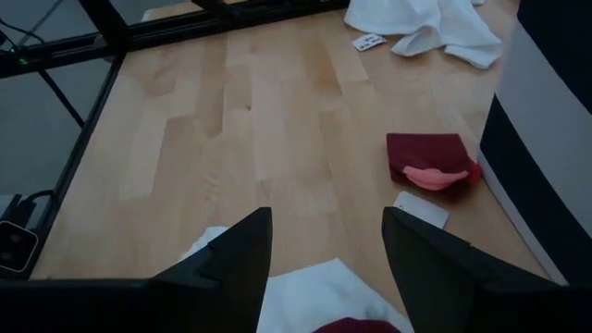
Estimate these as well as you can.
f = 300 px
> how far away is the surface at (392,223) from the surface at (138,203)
338 millimetres
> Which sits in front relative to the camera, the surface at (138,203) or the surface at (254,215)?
the surface at (254,215)
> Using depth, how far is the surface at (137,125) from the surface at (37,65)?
336 millimetres
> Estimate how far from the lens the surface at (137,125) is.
439 millimetres
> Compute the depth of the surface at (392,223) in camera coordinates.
95 millimetres
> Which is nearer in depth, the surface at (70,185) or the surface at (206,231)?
the surface at (206,231)
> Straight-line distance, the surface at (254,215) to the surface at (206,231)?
240 millimetres
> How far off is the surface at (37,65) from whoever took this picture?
579 millimetres
